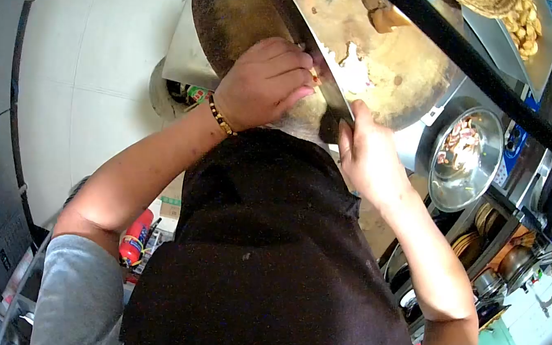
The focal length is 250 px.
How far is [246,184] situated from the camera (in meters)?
0.332

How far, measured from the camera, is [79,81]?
37.04 inches

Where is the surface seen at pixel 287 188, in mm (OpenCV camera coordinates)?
(15, 20, 324)

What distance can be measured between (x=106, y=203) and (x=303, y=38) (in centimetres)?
30.1

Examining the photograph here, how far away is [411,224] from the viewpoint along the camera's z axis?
246 mm

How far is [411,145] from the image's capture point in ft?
1.632

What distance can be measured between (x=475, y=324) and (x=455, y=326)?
36mm

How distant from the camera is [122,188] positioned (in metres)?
0.224

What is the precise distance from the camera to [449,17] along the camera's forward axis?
28.0 centimetres

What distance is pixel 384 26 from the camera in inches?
10.66

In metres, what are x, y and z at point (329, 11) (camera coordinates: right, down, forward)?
(0.070, -0.214, 0.277)

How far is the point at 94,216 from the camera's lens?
21.0cm

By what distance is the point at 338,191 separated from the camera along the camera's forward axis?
320 millimetres

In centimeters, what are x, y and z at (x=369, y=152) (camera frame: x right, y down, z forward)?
(9.7, -2.2, 24.7)

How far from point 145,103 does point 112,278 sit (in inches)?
47.42
